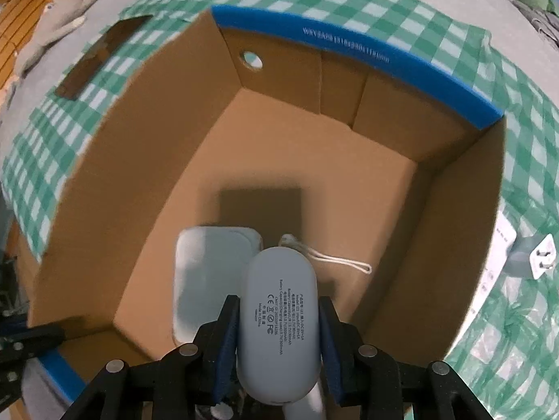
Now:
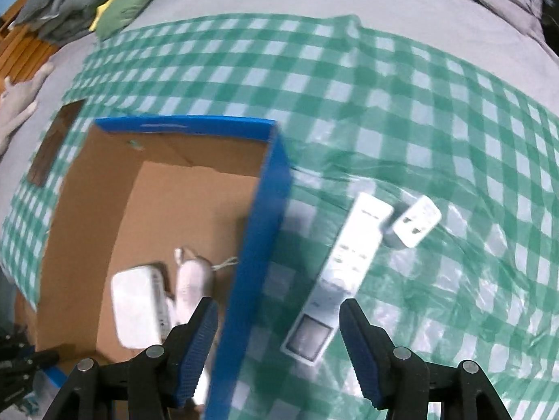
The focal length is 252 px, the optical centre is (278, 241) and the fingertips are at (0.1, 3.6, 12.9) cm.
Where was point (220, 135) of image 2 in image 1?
[433, 97]
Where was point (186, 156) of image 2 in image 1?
[324, 98]
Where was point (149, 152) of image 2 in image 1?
[261, 78]
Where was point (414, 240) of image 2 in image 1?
[539, 273]
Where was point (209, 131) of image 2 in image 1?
[420, 84]
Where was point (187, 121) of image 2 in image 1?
[389, 52]
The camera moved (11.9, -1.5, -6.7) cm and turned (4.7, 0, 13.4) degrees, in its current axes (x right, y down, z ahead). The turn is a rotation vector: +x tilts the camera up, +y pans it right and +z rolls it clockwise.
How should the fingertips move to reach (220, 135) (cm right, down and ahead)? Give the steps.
Same point in image 1: (433, 97)
Lens distortion: too large to triangulate
Estimated depth: about 19.7 cm
Right of the camera: about -4.9 cm
Down from the camera: about -9.1 cm
From the fingertips = (right, down, depth) - fingertips = (-4.9, -9.1, 19.7) - (0.1, 3.6, 12.9) = (-5.0, -12.7, 6.8) cm
Between the fingers? no
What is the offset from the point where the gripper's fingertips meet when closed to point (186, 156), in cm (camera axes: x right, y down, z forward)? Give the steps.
Same point in image 1: (324, 98)
Lens distortion: too large to triangulate
Estimated depth: about 26.3 cm
Right of the camera: about -10.5 cm
Down from the camera: about -9.8 cm
From the fingertips = (right, down, depth) - fingertips = (-10.5, -9.8, 26.3) - (0.1, 3.6, 12.9) = (-10.6, -13.4, 13.4) cm
Between the fingers? no
